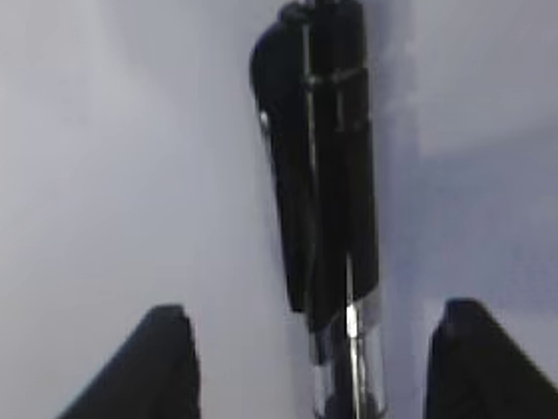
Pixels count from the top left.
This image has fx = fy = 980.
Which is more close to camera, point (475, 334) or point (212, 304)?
Measured from the camera, the closer of point (475, 334) and point (212, 304) is point (475, 334).
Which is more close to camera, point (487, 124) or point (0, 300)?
Measured from the camera, the closer of point (487, 124) and point (0, 300) is point (487, 124).
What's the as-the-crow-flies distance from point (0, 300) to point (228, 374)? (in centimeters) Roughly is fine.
A string stretched from point (0, 300) to point (228, 374) would measure 4 centimeters.
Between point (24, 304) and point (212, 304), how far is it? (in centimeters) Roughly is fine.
Going straight from point (212, 304) to point (24, 304) covers 3 centimeters.
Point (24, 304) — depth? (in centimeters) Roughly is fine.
In this image, the depth of point (24, 304) is roughly 16 centimeters.
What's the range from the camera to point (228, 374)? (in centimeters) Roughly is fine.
The camera is separated from point (228, 374) by 17 centimeters.
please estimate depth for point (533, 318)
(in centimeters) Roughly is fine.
From the look of it, point (533, 318) is 15 centimeters from the camera.
